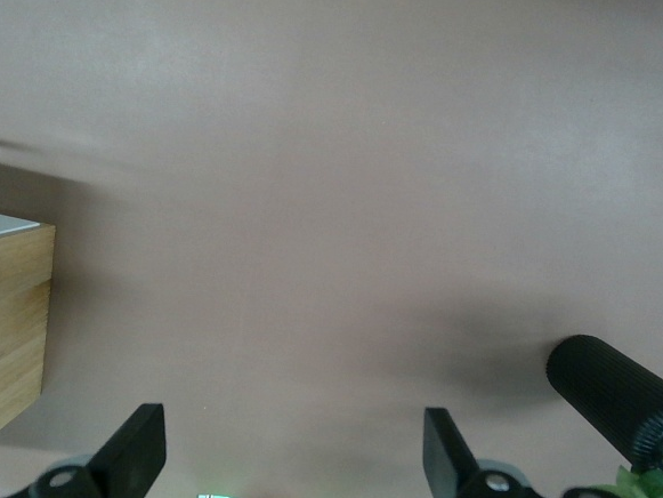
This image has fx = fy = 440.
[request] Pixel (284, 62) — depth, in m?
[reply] 0.549 m
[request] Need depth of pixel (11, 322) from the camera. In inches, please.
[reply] 20.9 in
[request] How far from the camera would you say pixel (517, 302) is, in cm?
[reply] 61.6 cm
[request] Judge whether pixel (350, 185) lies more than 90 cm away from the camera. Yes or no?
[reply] No
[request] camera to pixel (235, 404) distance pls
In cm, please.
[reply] 64.1 cm
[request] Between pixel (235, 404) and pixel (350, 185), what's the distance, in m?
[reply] 0.358 m
